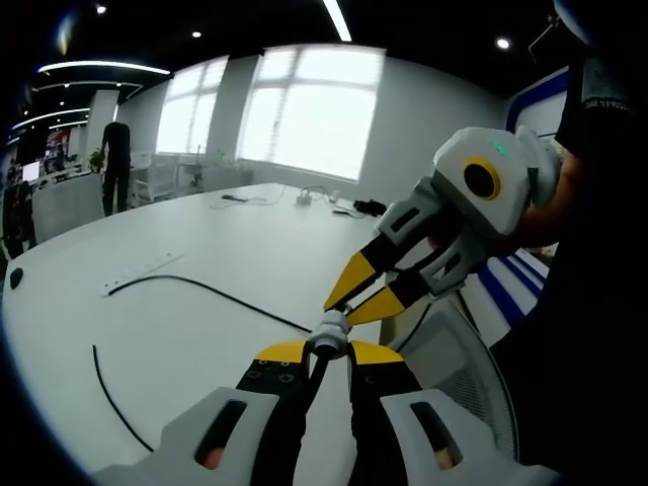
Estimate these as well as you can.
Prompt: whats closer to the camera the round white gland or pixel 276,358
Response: pixel 276,358

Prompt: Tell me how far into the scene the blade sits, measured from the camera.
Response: not in view

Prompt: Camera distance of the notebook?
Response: not in frame

